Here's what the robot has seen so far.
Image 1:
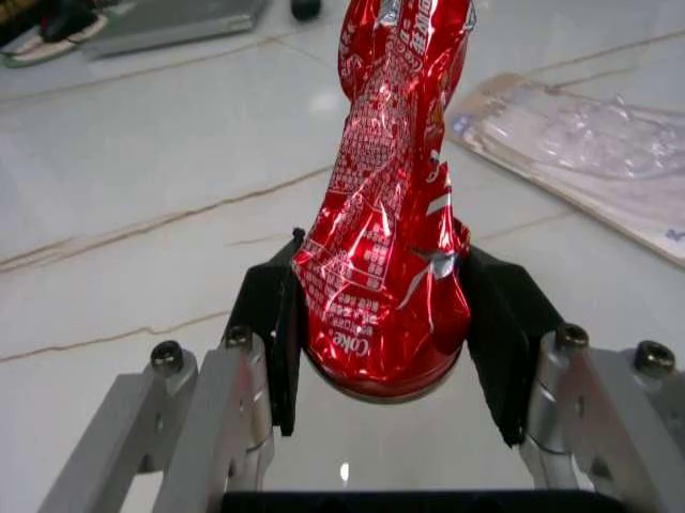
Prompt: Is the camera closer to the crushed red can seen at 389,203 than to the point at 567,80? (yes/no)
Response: Yes

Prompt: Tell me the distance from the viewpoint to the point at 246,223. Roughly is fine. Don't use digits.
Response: Twenty-eight centimetres

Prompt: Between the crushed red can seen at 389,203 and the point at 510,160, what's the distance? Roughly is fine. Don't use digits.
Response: Twenty-one centimetres

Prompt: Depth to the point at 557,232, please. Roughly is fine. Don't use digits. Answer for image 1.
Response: Twenty-two centimetres

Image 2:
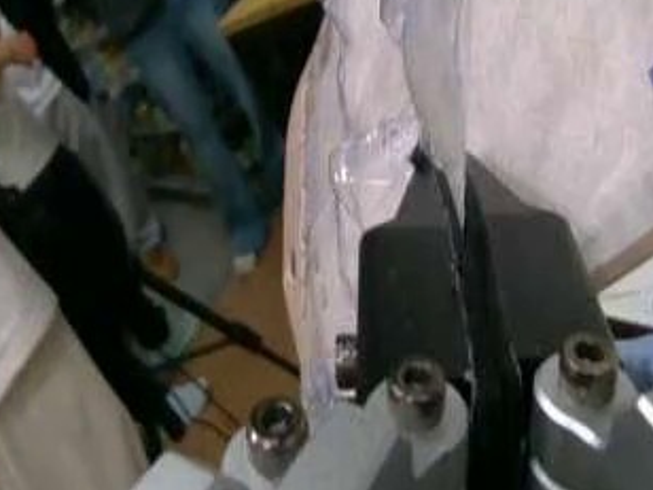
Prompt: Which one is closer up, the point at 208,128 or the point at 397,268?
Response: The point at 397,268

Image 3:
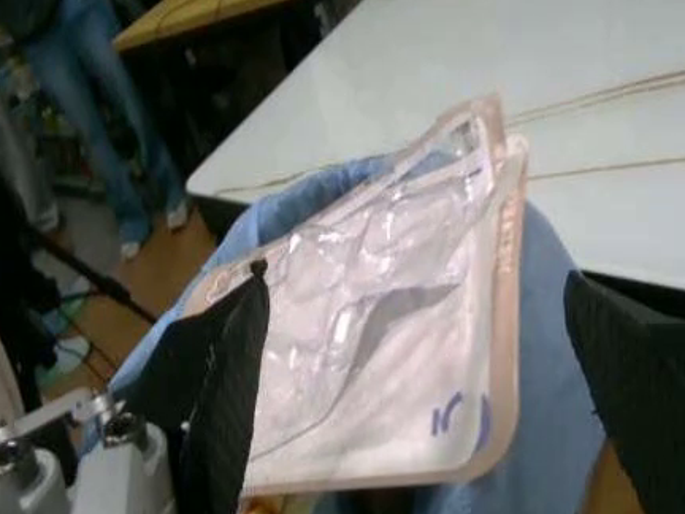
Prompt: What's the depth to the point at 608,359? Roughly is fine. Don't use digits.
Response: Eleven centimetres

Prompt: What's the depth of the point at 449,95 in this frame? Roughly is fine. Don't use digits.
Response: Fifty-three centimetres

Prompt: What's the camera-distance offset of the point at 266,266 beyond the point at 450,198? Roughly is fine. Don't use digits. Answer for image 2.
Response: Two hundred forty-four centimetres

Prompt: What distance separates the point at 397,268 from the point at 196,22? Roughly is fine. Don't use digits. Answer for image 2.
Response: Two hundred twenty-seven centimetres

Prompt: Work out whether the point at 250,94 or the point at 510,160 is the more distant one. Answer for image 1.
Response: The point at 250,94

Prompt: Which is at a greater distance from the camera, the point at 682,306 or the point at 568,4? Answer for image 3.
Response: The point at 568,4

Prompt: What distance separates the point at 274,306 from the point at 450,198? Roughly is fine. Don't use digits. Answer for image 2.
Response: Two hundred twenty-five centimetres

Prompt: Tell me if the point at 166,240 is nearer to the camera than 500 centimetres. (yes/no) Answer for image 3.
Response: Yes

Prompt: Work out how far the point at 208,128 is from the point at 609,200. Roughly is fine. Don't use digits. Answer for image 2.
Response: Two hundred thirty-seven centimetres

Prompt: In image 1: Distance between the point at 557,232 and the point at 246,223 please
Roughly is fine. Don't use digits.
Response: Twenty-three centimetres

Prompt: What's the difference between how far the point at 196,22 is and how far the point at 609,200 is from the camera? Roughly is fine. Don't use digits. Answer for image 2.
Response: Two hundred fourteen centimetres

